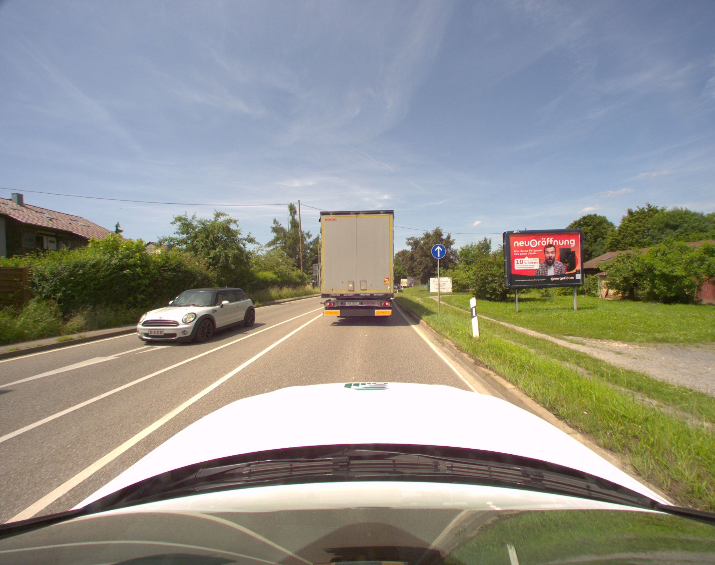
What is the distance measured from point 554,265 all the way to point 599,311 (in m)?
2.73

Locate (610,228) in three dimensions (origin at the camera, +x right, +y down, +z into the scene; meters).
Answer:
(44.93, -9.36, 48.54)

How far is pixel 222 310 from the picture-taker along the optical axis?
7.90m

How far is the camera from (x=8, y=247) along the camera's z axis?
21.8 meters

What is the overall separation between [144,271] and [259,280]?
11033 mm

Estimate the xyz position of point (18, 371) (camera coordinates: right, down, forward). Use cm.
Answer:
(-629, 163, 489)

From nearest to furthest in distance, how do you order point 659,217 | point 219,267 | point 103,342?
1. point 103,342
2. point 219,267
3. point 659,217

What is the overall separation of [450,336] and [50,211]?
1699 inches

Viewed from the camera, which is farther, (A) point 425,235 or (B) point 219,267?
(A) point 425,235

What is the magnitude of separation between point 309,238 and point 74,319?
116ft

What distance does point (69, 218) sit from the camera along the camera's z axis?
2966cm

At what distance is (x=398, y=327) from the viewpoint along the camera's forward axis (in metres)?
9.09

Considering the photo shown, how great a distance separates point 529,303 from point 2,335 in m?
22.0

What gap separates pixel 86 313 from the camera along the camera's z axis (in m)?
8.75

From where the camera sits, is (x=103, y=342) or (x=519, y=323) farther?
(x=519, y=323)

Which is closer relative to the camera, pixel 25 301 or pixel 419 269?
pixel 25 301

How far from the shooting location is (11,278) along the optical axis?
7.73 metres

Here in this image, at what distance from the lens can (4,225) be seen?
71.0 feet

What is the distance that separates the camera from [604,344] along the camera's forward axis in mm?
7571

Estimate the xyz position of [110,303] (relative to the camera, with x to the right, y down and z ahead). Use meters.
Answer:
(-9.50, 0.82, 10.10)

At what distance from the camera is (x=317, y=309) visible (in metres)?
15.5

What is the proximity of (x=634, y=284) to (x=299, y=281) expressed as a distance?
98.3ft

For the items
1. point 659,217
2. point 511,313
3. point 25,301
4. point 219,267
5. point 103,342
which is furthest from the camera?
point 659,217
